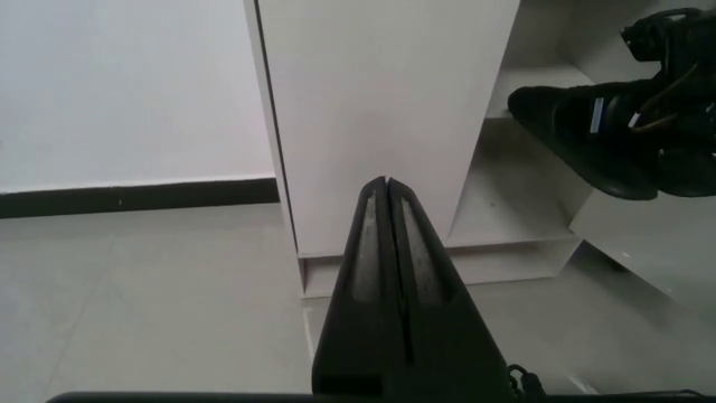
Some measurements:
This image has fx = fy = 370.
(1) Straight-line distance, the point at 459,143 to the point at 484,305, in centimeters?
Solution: 34.9
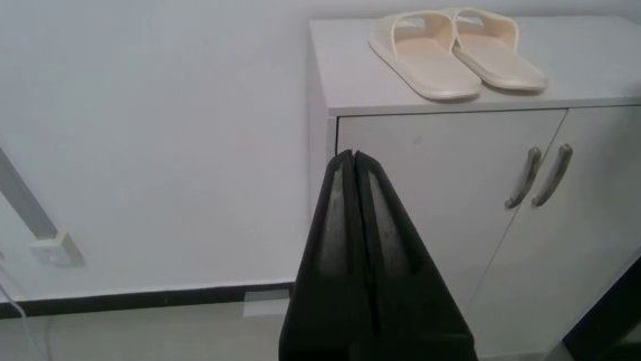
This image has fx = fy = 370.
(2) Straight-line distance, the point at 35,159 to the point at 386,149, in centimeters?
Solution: 62.0
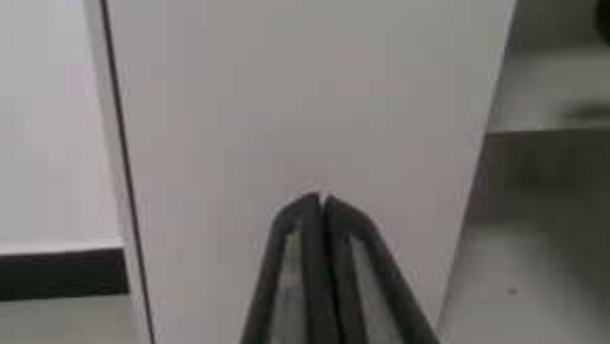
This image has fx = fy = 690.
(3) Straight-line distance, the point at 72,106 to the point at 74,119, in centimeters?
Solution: 1.3
